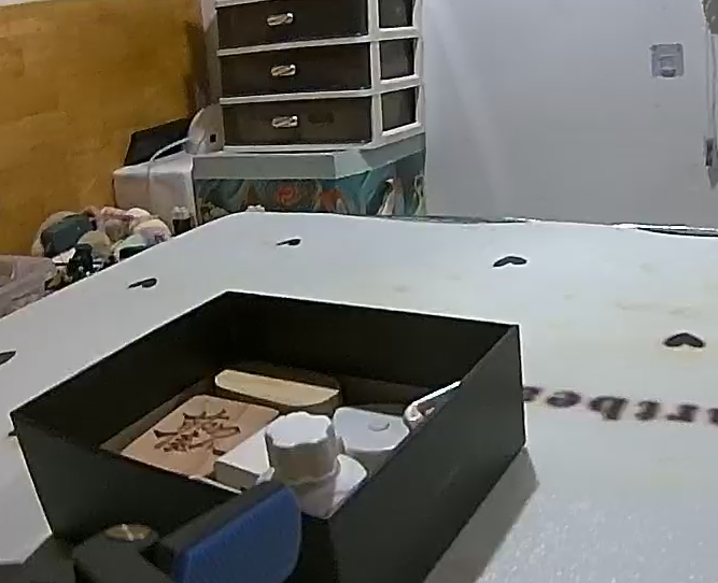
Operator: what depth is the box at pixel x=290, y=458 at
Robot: about 319 mm
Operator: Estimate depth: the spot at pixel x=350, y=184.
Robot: about 1337 mm
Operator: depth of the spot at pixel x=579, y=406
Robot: about 445 mm
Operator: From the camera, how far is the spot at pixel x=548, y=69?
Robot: about 1369 mm
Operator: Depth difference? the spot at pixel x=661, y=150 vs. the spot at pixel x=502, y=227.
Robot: about 490 mm
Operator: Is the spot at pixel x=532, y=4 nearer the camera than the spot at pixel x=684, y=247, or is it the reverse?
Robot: the spot at pixel x=684, y=247
